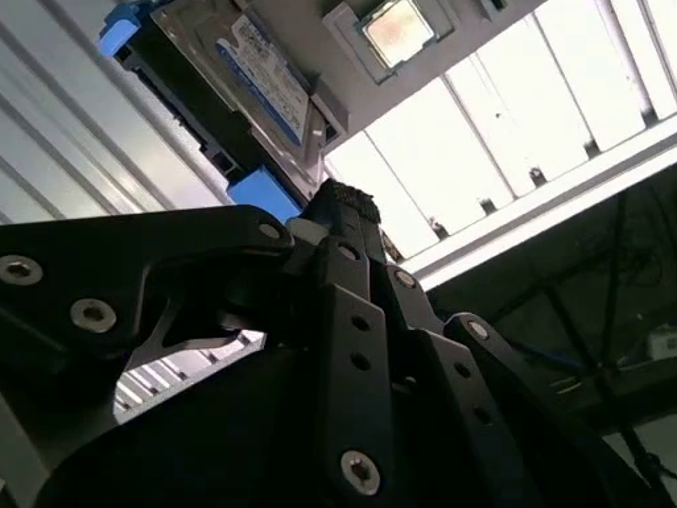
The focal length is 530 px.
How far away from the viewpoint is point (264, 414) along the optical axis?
7.5cm

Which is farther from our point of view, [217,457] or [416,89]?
[416,89]

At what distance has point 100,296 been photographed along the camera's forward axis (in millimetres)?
75

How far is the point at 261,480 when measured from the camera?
6.6cm

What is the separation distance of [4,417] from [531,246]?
4.654 ft

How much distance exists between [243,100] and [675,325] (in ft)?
5.415

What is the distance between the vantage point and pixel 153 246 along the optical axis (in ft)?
0.293

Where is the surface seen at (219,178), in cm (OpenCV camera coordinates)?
(-8.9, -5.6, 38.7)

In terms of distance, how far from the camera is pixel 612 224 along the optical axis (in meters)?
1.341

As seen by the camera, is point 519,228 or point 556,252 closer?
point 519,228

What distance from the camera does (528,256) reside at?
1.391 metres

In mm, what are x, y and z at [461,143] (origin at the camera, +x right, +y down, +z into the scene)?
(86, -78, 372)

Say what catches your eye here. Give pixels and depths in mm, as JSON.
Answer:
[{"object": "processor chip", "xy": [399, 29], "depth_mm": 311}]

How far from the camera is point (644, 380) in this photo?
162.3cm

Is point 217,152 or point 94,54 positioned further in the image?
point 94,54

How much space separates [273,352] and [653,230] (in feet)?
4.901

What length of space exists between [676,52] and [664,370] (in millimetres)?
1543

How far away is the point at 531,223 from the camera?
406 millimetres
